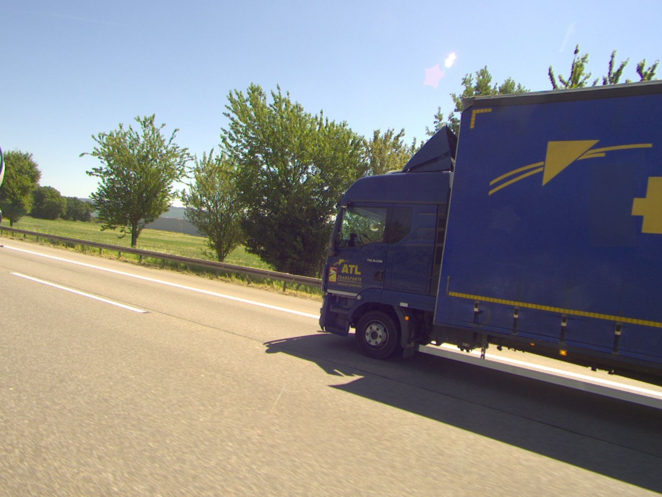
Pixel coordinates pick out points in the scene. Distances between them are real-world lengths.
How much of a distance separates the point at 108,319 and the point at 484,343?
242 inches

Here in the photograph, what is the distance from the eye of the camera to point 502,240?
18.1 feet

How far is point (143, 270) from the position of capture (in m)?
18.1

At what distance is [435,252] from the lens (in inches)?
244

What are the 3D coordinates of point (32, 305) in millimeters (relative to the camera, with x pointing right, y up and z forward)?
(-5401, -990, 7518)

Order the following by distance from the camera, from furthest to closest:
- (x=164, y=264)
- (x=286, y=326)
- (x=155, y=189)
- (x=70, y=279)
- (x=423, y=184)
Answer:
(x=155, y=189)
(x=164, y=264)
(x=70, y=279)
(x=286, y=326)
(x=423, y=184)

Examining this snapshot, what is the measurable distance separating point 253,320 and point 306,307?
3.61 m

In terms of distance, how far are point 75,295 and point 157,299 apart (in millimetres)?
1710

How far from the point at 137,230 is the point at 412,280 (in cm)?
3081

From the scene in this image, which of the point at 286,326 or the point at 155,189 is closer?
the point at 286,326

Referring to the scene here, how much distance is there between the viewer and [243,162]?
23.8 metres

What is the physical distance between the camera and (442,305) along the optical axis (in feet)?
19.7

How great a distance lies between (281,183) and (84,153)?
17717 millimetres

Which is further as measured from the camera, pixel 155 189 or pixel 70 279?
pixel 155 189

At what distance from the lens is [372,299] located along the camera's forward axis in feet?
22.0

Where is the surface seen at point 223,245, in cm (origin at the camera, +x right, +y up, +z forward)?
(-752, 20, 2885)

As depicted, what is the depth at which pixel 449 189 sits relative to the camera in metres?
6.25

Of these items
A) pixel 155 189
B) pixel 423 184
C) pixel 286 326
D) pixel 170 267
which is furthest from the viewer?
pixel 155 189

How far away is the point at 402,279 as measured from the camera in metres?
6.40

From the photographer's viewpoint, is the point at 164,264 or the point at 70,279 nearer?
the point at 70,279

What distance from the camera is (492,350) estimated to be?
564cm

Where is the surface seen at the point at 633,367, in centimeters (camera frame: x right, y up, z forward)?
(376, -143, 495)

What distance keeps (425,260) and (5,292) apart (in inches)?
334
